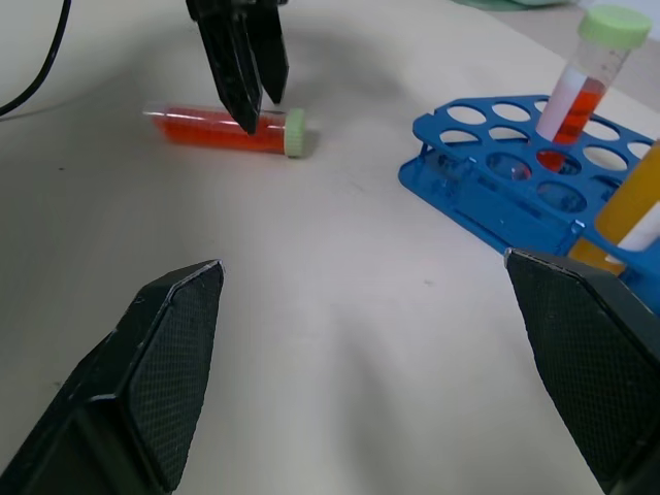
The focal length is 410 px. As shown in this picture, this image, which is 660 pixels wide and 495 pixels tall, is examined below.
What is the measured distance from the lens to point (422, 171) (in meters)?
0.297

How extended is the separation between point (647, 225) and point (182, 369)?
0.222 meters

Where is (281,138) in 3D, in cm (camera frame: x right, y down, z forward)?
(-3.1, -7.6, 29.0)

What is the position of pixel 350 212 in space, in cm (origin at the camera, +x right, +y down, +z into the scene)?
(1.7, -2.2, 27.6)

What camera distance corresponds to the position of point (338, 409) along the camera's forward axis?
18.2cm

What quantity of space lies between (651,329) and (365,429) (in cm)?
13.7

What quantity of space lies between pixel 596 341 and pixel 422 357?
143 mm

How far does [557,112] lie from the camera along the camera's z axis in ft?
0.869

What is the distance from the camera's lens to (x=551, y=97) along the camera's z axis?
270 millimetres

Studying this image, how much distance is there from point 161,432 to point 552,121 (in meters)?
0.294

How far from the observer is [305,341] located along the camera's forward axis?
20.6cm

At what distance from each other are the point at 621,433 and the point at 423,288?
0.576 ft

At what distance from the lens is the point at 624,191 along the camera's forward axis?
19.9cm

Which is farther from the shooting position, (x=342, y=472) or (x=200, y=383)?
(x=342, y=472)

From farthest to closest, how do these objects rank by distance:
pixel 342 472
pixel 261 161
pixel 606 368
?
pixel 261 161 → pixel 342 472 → pixel 606 368

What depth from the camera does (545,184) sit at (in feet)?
0.805

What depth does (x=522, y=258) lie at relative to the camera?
9.1cm

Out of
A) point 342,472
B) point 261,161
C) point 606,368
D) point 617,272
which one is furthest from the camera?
point 261,161

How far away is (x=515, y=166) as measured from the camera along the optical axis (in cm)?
25.7

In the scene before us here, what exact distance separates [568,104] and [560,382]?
24.1cm

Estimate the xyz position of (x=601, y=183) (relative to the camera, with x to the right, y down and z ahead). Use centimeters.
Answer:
(17.4, -3.9, 25.2)

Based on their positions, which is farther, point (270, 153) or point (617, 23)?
point (270, 153)

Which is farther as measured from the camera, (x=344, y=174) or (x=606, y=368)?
(x=344, y=174)
